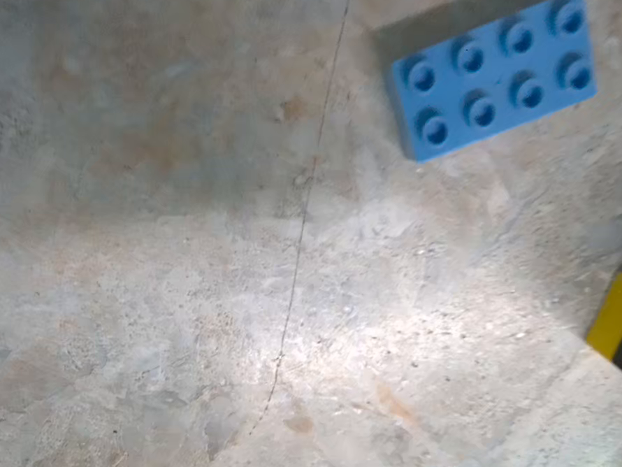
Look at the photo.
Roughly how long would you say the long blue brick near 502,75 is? 0.065 meters
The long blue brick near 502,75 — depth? 0.153 meters
